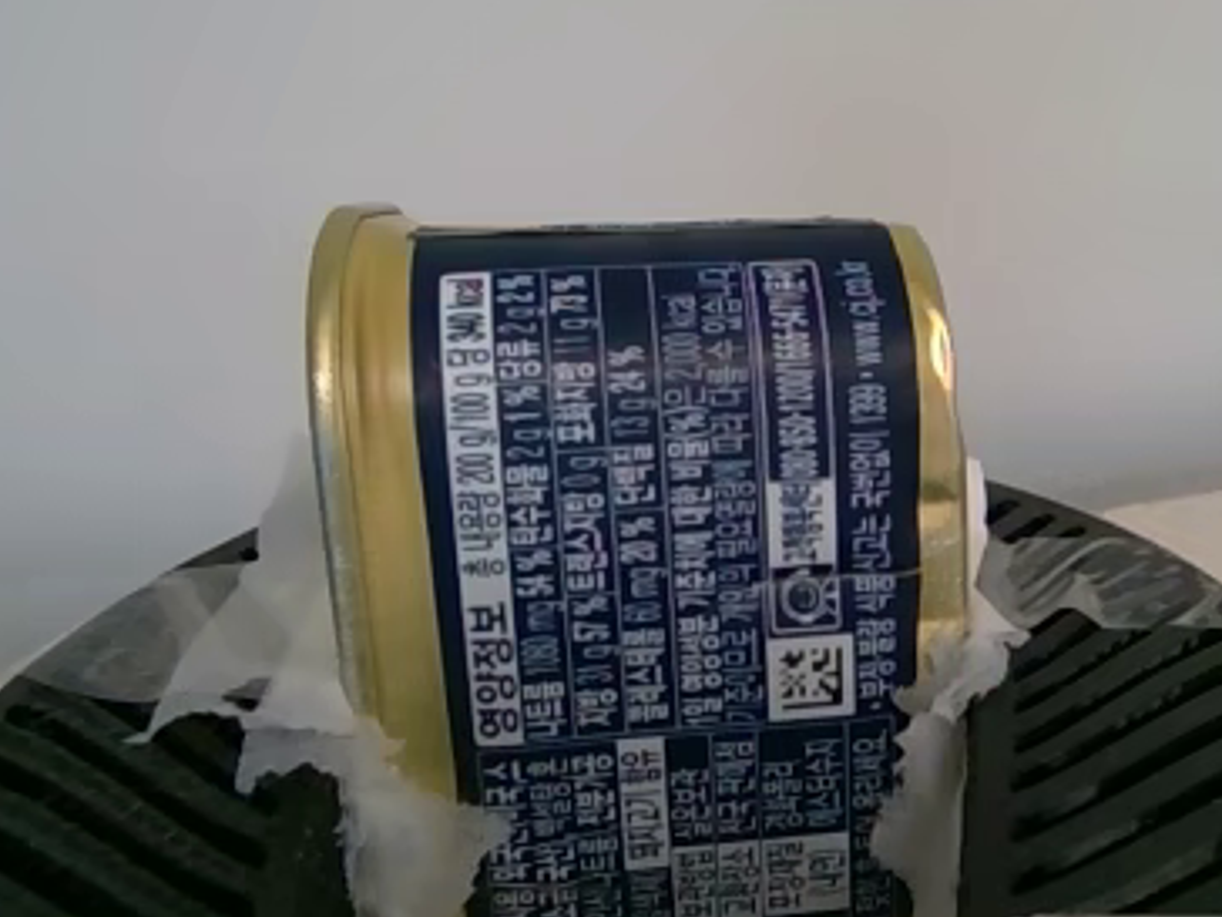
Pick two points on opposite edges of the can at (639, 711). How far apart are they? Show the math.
Real span ≈ 4.0 cm
Endpoints: (390, 738), (907, 683)
Apparent span = √((907 - 390)² + (738 - 683)²) = 520 px
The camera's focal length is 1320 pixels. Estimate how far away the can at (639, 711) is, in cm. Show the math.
Distance from the camera = focal length × real span / apparent span = 1320 × 4.0 / 520 = 10.2 cm
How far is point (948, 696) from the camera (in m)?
0.102
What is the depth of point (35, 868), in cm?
8.2
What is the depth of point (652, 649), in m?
0.099
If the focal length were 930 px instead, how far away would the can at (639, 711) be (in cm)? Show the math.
Distance from the camera = focal length × real span / apparent span = 930 × 4.0 / 520 = 7.2 cm
